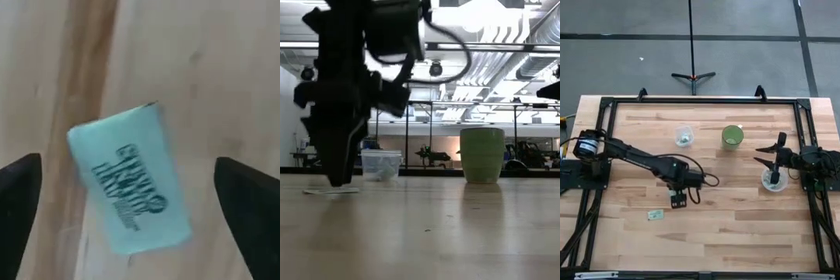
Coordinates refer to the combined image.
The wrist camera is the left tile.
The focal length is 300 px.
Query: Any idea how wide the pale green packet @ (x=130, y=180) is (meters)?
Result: 0.04
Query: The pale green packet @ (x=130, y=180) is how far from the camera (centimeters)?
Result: 14
